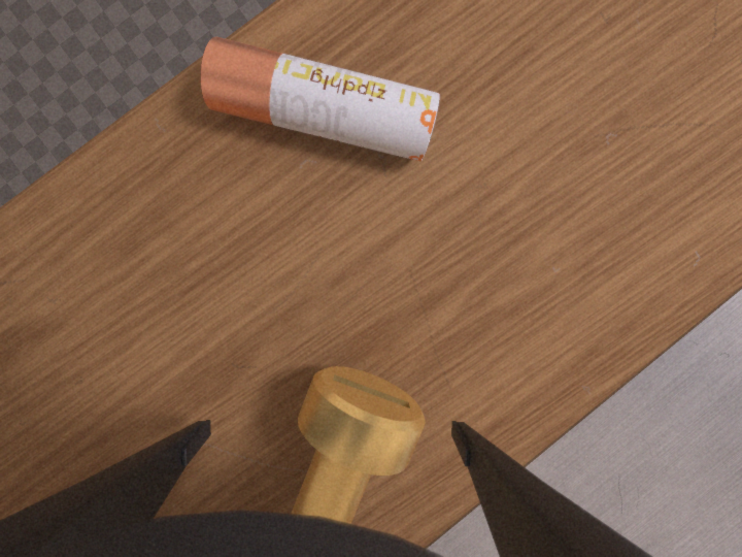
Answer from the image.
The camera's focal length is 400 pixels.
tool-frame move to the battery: left by 0.003 m, then up by 0.101 m, then back by 0.001 m
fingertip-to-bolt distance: 0.020 m
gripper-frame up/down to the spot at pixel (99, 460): down by 0.021 m
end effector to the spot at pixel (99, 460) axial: 0.019 m
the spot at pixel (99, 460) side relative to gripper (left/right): left
